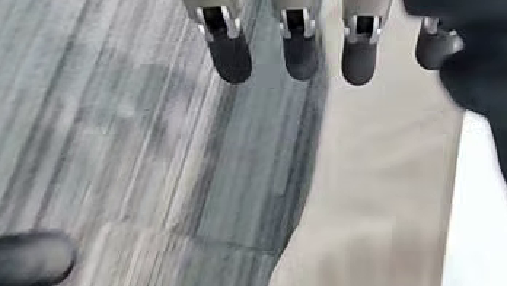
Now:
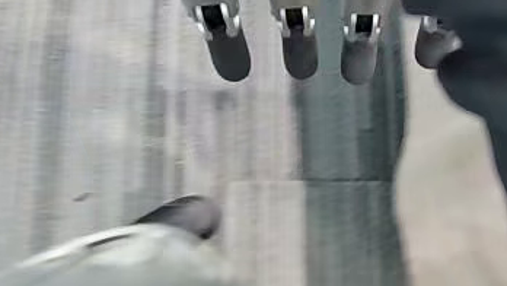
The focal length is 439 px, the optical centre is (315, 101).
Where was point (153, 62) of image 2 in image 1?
[61, 70]
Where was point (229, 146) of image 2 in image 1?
[117, 182]
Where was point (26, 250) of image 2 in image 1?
out of view
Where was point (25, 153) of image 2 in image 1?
out of view
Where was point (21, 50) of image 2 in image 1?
out of view
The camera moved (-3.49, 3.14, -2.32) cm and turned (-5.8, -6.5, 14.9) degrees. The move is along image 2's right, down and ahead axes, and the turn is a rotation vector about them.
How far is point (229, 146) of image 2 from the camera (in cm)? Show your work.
Same point in image 1: (117, 182)
Lens distortion: small
Corrected for the turn = (117, 182) rotated by (5.8, 6.5, -14.9) degrees = (197, 174)
Parallax in x = 197 - 229 = -32 px
Pixels from centre = 197 - 315 = -118 px
Depth = (focal length * move right - pixels from centre * move ahead) / parallax = (439 * (-3.49) - (-118) * (-2.32)) / (-32) = (-1532.11 - 273.76) / (-32) = -1805.87 / (-32) = 56.4 cm
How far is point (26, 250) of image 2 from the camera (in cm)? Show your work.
Same point in image 1: out of view, so can't triangulate
Estimated depth ~ 50.9 cm
